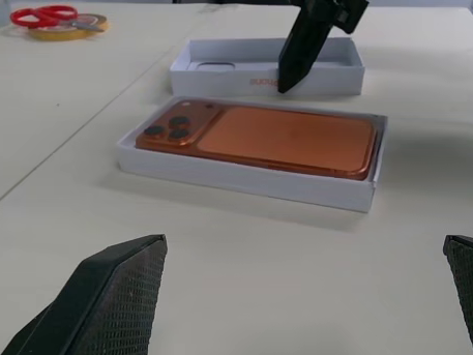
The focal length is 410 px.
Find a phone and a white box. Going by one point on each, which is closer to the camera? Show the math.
Phone: at (305, 143), depth ≈ 26.8 cm
White box: at (209, 77), depth ≈ 37.8 cm
Comparison: 26.8 < 37.8
Answer: phone
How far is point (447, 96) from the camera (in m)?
0.368
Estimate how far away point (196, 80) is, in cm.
38.2
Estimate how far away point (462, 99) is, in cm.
36.2
